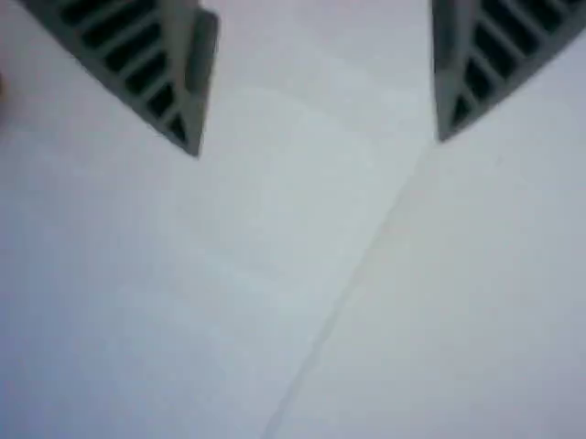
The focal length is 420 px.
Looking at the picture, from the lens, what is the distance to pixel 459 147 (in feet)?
0.838

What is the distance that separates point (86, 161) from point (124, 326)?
0.344 ft

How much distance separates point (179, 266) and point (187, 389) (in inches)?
3.16

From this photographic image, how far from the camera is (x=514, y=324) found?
269mm

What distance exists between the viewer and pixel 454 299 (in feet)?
0.874

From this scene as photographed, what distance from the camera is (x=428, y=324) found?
0.878 feet

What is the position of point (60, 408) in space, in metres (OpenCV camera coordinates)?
(-0.143, 0.125, 0.268)

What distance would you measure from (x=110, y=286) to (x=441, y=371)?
0.715 ft

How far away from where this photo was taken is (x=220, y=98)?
24.8 centimetres

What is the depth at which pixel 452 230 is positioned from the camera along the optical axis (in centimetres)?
26.1

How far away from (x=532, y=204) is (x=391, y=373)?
0.139 metres

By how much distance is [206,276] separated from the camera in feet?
0.854

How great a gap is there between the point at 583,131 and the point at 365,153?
0.135 m

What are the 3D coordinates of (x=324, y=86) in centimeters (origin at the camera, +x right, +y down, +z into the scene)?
(2.5, -7.6, 24.9)

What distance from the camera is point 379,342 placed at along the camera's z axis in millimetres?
268

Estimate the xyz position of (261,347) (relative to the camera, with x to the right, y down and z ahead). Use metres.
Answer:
(-0.014, 0.085, 0.266)

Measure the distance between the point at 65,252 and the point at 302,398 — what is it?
0.175 meters

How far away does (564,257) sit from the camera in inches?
10.43
